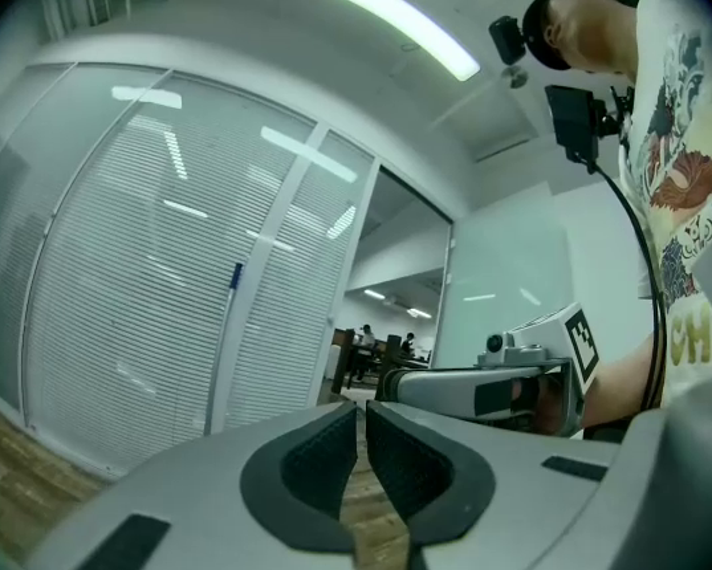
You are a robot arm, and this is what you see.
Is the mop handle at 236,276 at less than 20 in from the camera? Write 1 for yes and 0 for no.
0
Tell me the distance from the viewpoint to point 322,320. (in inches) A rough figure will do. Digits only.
42
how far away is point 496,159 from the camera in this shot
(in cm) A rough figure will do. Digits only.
204
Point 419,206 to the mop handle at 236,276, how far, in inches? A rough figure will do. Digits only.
123
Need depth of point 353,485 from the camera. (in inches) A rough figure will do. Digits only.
44
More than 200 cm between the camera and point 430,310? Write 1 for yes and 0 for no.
1
